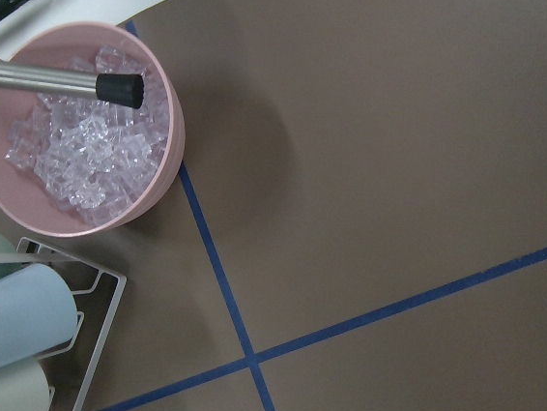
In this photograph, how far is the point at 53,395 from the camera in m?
0.476

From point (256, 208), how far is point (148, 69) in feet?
0.542

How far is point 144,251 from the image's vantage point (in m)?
0.476

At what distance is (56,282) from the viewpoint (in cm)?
38.0

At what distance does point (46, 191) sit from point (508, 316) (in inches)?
17.48

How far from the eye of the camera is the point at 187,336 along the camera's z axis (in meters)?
0.456

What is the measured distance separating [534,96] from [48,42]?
0.455 meters

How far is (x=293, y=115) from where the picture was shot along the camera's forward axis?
45.7 cm

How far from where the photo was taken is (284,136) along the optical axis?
0.456m

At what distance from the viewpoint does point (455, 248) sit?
41.0cm

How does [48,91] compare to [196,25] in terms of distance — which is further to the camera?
[196,25]

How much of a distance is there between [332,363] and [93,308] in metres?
0.257

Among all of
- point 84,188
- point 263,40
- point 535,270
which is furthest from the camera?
point 263,40

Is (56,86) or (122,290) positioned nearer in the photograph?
(56,86)

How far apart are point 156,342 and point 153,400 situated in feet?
0.191

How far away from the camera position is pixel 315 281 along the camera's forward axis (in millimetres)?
434

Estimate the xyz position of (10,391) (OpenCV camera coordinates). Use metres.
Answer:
(-0.214, 0.151, 0.364)

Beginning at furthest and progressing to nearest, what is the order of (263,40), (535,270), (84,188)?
(263,40)
(84,188)
(535,270)

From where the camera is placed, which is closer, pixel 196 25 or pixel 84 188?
pixel 84 188

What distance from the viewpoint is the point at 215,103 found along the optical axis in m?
0.476

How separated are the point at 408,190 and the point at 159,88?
248 millimetres

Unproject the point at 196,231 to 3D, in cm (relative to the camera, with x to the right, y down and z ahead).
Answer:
(-7.9, 2.7, 46.6)

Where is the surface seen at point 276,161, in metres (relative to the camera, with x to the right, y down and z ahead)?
(0.003, -0.044, 0.455)
